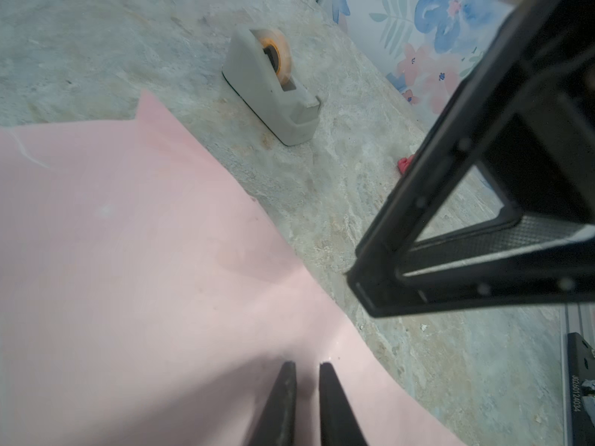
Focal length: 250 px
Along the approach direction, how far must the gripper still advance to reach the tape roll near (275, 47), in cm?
about 23.6 centimetres

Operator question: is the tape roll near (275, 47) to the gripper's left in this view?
yes

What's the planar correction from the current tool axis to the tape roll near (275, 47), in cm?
3.3 centimetres left; 12.5 centimetres up

